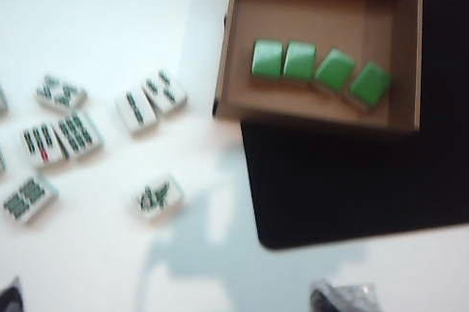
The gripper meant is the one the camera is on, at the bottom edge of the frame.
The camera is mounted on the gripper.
> how far forward along the tool axis is the white-faced tile at pixel (137,115) relative to the finger tips
Give it in metres.
For the fingertips to be even with the white-faced tile at pixel (137,115), the arm must advance 0.349 m.
> How far to the side of the end effector does the white-faced tile at pixel (137,115) lie? Give it in metres.
Relative to the jaws, the side-to-side position of the white-faced tile at pixel (137,115) is 0.068 m to the left.
